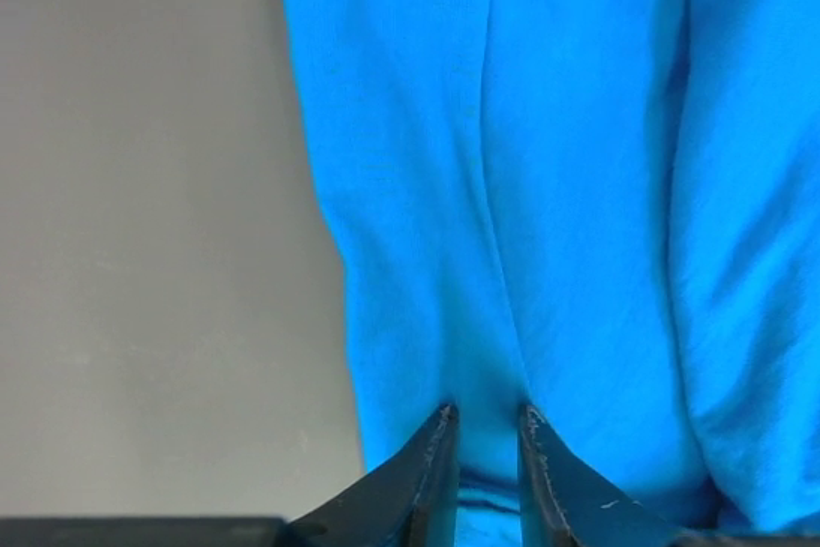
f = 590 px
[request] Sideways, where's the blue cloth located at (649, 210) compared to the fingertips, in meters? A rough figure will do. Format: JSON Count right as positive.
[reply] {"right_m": 0.04}
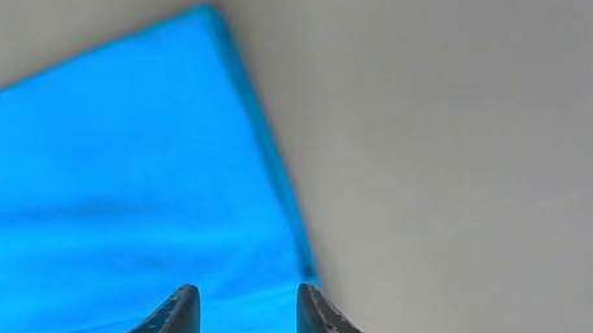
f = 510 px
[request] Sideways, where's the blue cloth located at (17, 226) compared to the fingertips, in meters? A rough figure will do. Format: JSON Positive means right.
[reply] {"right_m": -0.11}
